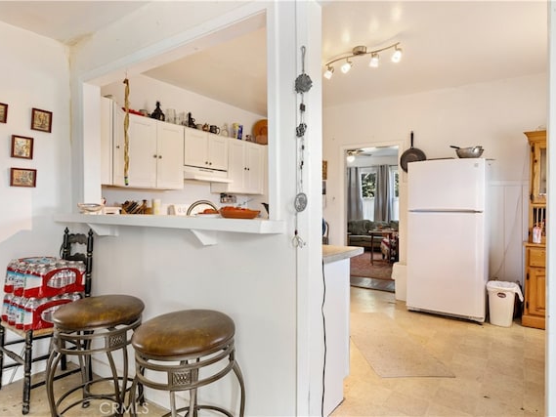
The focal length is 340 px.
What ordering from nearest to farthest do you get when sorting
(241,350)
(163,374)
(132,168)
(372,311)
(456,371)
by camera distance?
(241,350), (163,374), (456,371), (132,168), (372,311)

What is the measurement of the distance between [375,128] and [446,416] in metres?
3.49

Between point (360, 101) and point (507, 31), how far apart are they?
2.08 m

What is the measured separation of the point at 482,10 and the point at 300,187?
1.96m

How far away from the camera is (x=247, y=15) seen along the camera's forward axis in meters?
1.62

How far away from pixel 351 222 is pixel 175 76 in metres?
6.19

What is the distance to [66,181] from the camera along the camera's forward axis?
261 centimetres

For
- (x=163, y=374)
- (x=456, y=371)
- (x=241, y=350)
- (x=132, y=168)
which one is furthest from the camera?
(x=132, y=168)

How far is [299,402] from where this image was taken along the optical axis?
1.52m

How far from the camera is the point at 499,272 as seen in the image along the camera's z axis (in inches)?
153

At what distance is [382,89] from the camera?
13.4 feet

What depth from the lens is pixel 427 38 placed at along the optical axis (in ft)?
8.92

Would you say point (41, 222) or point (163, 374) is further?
point (41, 222)

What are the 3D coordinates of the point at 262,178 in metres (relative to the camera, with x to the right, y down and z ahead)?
(-0.23, -0.44, 4.88)

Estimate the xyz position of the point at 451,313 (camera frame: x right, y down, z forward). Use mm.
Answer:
(1825, 1108, 3568)

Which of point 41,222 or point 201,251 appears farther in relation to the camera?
point 41,222

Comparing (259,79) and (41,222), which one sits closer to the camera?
(41,222)

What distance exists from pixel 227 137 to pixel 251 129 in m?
0.96

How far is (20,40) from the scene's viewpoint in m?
2.36

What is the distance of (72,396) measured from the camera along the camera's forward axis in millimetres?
2133

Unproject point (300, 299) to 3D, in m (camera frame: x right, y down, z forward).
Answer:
(0.10, 0.41, 1.51)

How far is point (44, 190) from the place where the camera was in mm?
2506

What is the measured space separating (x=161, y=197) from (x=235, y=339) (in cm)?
243
